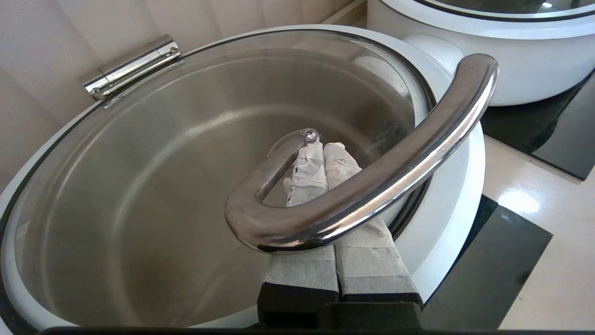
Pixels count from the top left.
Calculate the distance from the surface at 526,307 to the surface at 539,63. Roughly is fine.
Roughly 26 centimetres in a straight line.
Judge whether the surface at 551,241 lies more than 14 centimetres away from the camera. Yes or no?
yes
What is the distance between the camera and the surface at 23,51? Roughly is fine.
Close to 30 centimetres.
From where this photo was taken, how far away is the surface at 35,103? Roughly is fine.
It's roughly 32 centimetres from the lens.
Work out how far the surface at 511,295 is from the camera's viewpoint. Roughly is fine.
Somewhere near 27 centimetres.
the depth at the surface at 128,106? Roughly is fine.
Roughly 31 centimetres from the viewpoint.
